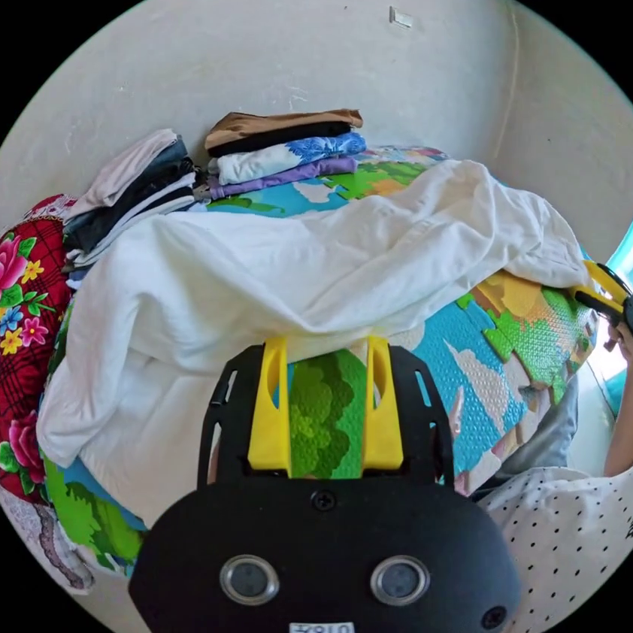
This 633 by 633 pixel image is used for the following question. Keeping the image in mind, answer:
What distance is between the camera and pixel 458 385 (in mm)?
193

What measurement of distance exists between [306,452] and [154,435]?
0.186 meters

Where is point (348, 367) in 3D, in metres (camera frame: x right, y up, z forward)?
(0.035, -0.055, 0.223)

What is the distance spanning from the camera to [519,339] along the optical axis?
0.689 feet

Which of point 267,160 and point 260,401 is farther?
point 267,160

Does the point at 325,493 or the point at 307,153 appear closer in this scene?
the point at 325,493

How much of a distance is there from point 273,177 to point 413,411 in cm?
65.2

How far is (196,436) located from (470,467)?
0.969ft

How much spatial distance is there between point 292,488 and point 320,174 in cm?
71.4

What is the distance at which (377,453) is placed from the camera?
5.8cm

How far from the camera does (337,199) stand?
46.9 centimetres

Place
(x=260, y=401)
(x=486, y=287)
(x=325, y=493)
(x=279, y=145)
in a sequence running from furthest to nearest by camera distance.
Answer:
(x=279, y=145)
(x=486, y=287)
(x=260, y=401)
(x=325, y=493)

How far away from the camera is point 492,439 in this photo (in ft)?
0.506

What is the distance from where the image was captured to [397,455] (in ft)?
0.185

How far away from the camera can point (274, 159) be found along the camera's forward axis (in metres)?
0.477

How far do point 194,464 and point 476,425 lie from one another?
306 millimetres

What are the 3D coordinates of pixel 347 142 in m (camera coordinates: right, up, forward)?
(0.080, 0.498, 0.487)

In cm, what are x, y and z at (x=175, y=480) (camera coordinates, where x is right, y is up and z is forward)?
(-15.9, -17.3, 15.7)

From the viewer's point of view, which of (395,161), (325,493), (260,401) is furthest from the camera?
(395,161)

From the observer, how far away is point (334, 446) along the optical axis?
178 mm

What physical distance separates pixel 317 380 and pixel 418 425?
0.528ft

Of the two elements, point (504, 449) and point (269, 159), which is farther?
point (269, 159)

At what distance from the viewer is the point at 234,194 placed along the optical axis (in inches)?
21.26
